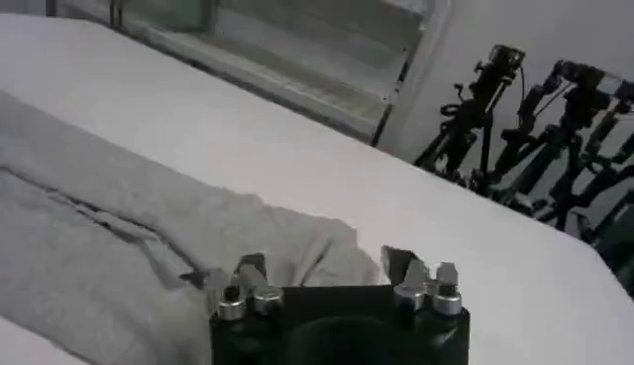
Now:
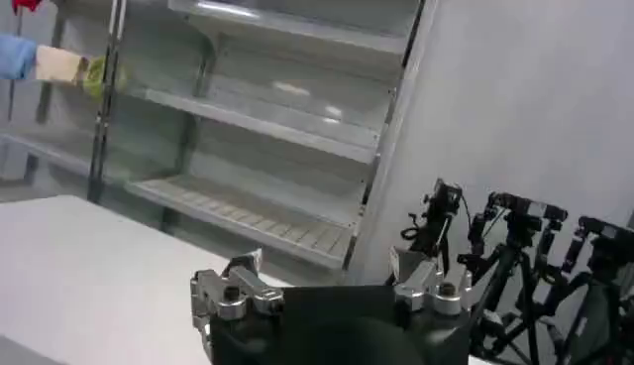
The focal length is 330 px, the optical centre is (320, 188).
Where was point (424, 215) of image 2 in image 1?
[472, 86]
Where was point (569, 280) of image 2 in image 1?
[617, 171]
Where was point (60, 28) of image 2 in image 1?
out of view
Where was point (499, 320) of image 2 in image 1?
[530, 204]
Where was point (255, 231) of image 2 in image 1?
[286, 90]
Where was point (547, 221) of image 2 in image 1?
[616, 101]
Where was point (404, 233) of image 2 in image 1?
[444, 109]
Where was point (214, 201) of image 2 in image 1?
[243, 60]
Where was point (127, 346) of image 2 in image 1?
[160, 141]
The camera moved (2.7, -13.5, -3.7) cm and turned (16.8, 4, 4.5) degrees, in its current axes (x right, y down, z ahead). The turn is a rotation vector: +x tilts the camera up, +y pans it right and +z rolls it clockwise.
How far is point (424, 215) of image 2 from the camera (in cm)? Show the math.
Same point in image 1: (472, 86)
Lens distortion: small
Without the rotation = (472, 86) rotated by (-16.8, -4, -4.5) degrees = (434, 177)
Shift in y = 177 - 215 = -38 px
Pixels from centre = 177 - 188 = -11 px
Depth = (focal length * move down - pixels from centre * move ahead) / shift = (330 * (-13.5) - (-11) * (-3.7)) / (-38) = (-4455 - 40.7) / (-38) = -4495.7 / (-38) = 118.3 cm
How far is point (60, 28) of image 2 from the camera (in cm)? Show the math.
Same point in image 1: out of view, so can't triangulate
Depth ≈ 177.5 cm
